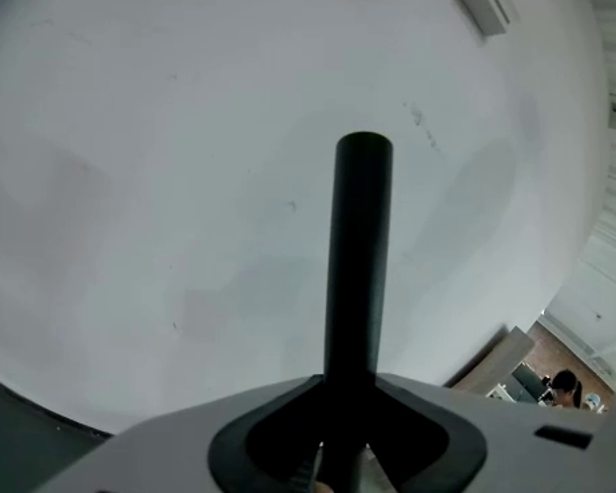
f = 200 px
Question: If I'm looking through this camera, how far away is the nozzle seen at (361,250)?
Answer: About 82 millimeters

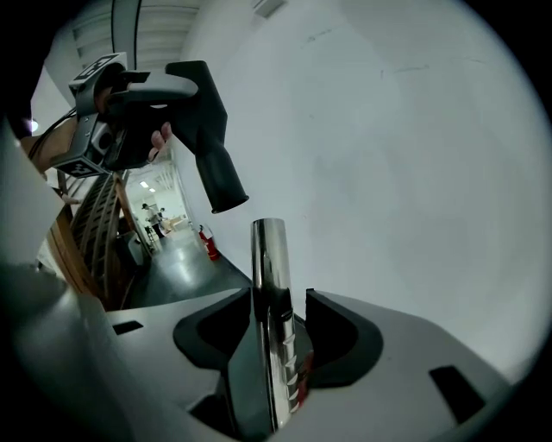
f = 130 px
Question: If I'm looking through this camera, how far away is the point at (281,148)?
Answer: About 325 millimeters

